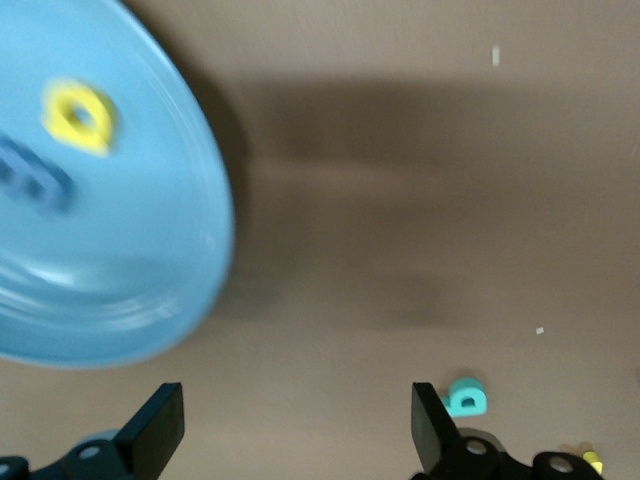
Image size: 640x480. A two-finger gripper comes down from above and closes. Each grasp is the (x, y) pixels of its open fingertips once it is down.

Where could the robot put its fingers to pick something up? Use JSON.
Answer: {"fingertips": [[432, 404], [500, 386]]}

